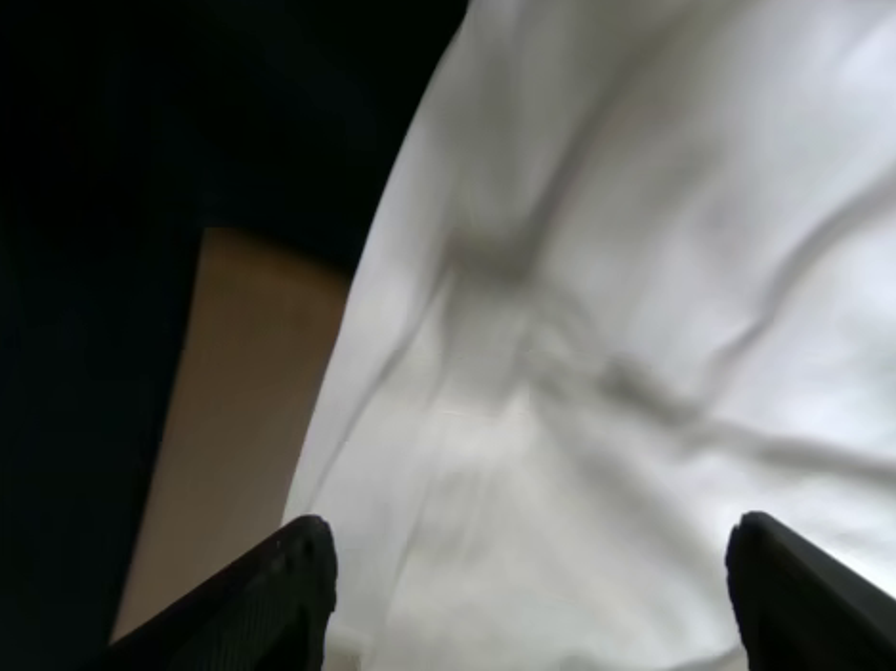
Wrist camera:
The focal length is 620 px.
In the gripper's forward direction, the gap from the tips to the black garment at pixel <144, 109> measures 5 in.
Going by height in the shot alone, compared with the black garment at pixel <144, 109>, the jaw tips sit lower.
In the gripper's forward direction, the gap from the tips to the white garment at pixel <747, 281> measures 6 in.
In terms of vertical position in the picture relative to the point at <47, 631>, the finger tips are further up.
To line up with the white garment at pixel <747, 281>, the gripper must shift right.
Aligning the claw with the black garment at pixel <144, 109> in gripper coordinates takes 5 in to the left and 2 in up.
